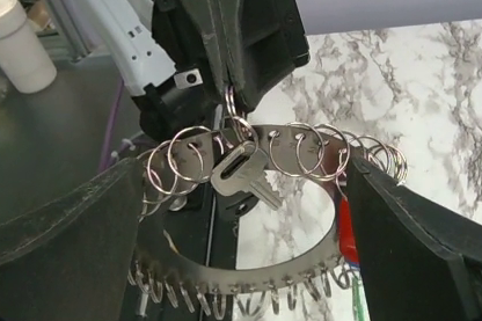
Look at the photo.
Q1. Work out how far left or right the silver key at (239, 173) is from the claw. Measure in millimeters. Roughly is fine.
A1. left 3 mm

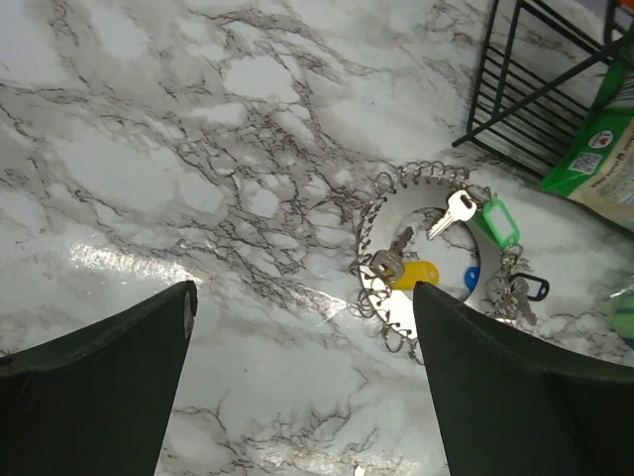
Q2. Work out how far left or right the marble at (203, 141) is from the claw. Measure in millimeters. Roughly is fine.
A2. left 77 mm

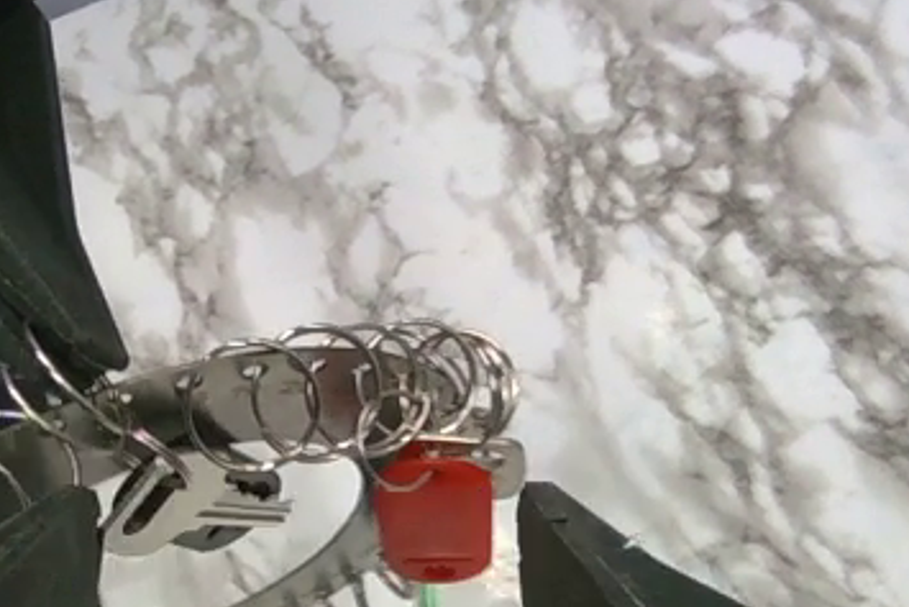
Q3. Work out how far left or right the red tag at (436, 523) is from the claw. Measure in millimeters. Roughly is fine.
A3. right 23 mm

